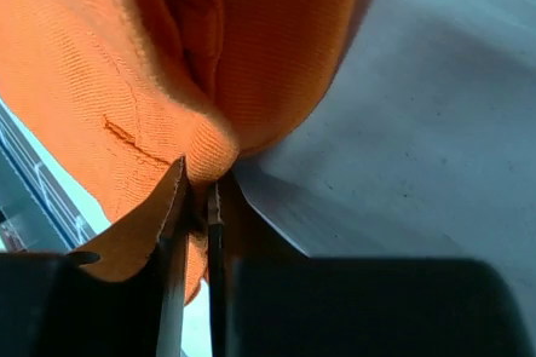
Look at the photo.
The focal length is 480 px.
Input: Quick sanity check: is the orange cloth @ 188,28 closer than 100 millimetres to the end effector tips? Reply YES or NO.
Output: YES.
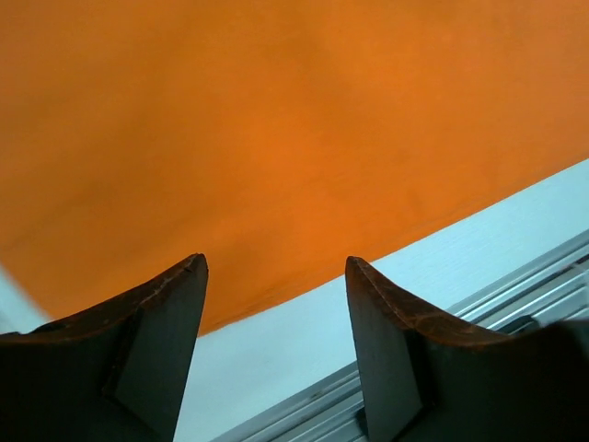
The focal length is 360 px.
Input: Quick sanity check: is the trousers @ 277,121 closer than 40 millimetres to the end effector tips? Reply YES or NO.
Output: NO.
